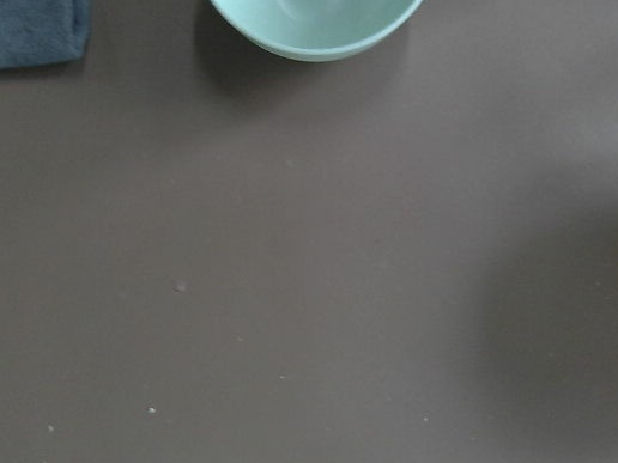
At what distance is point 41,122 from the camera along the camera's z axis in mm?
353

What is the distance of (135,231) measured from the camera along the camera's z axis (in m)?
0.35

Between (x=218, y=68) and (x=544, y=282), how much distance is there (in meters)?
0.24

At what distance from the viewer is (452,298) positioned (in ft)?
1.12

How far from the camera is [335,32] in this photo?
338 mm

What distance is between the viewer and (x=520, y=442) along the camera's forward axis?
33.7 cm

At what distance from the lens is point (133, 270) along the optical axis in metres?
0.35

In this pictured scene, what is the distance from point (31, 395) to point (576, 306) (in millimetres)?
340

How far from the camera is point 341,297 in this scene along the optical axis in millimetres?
343

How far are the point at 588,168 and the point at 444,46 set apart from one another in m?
0.12

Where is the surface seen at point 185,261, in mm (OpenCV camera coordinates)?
(-77, 19, 347)

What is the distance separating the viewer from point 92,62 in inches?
13.94

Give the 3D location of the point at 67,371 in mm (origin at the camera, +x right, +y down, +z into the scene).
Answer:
(-148, 86, 346)

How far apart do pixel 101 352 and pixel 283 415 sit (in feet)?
0.39

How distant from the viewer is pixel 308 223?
0.35 metres

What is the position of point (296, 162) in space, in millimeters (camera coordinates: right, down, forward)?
(-8, -44, 348)

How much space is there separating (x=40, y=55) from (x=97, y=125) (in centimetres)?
5.5

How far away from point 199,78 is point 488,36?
186 mm
